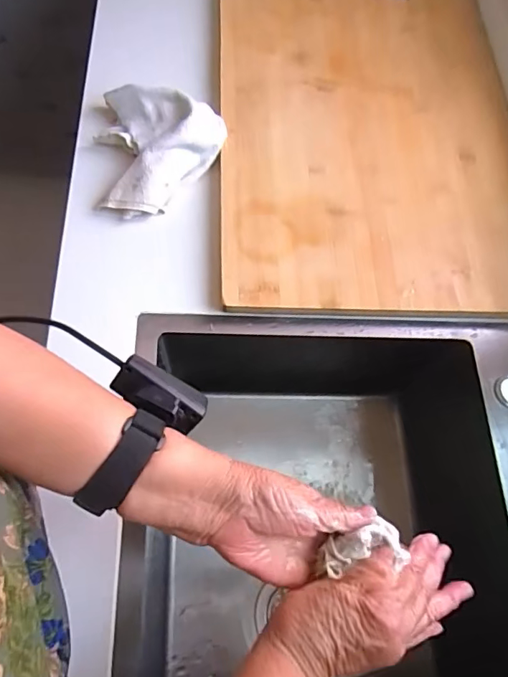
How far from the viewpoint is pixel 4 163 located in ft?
4.181

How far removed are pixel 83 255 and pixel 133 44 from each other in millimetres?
594

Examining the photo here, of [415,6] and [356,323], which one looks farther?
[415,6]

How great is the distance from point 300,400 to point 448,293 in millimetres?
255

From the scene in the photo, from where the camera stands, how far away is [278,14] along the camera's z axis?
691 millimetres

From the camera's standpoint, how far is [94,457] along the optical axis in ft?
0.983

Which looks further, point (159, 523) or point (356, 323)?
point (356, 323)

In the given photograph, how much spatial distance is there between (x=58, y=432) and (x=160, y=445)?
63 millimetres

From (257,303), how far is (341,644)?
0.320 metres

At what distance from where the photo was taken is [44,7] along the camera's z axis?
97.7 cm

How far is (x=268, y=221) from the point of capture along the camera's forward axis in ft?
1.873

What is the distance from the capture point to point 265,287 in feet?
1.749

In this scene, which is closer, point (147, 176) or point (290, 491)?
point (290, 491)

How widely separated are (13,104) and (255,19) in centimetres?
76.6

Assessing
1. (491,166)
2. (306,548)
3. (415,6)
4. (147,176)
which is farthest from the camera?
(415,6)

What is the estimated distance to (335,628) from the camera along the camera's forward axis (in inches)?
12.25

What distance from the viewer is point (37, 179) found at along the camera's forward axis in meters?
1.320

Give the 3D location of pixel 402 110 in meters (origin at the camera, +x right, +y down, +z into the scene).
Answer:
(0.198, -0.305, 0.641)

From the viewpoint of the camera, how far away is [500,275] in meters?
0.574

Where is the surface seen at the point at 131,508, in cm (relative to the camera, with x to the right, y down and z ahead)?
(-7.9, 10.9, 30.9)

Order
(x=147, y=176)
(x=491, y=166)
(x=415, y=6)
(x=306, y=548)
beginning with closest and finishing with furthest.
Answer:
(x=306, y=548) < (x=147, y=176) < (x=491, y=166) < (x=415, y=6)

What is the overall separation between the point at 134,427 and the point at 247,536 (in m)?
0.106

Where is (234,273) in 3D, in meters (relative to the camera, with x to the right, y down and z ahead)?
(-0.022, -0.073, 0.536)
